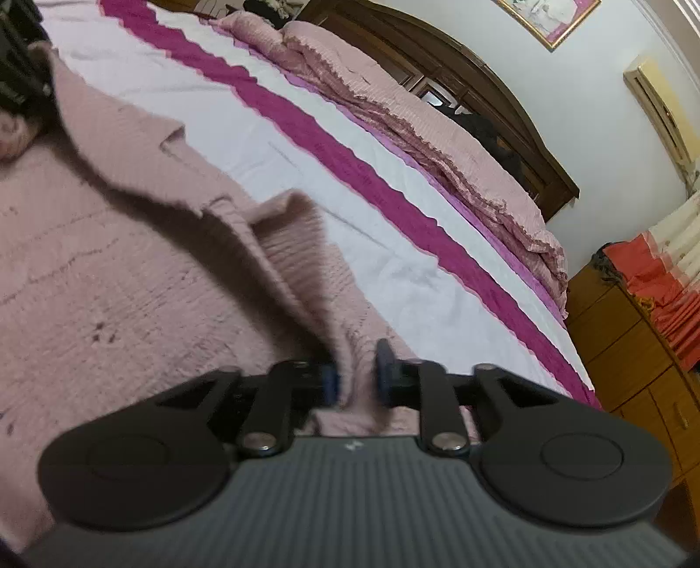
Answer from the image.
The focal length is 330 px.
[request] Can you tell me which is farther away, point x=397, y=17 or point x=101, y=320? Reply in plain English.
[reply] Point x=397, y=17.
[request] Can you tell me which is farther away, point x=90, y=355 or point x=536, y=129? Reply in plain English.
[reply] Point x=536, y=129.
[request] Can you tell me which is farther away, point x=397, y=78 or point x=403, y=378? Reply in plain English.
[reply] Point x=397, y=78.
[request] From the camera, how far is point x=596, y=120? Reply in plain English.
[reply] Somewhere near 1.48 m.
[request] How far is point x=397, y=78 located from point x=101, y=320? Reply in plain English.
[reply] Straight line: 1.98 m.
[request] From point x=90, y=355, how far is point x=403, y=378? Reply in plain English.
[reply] 0.10 m
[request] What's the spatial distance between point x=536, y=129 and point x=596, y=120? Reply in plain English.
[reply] approx 0.48 m
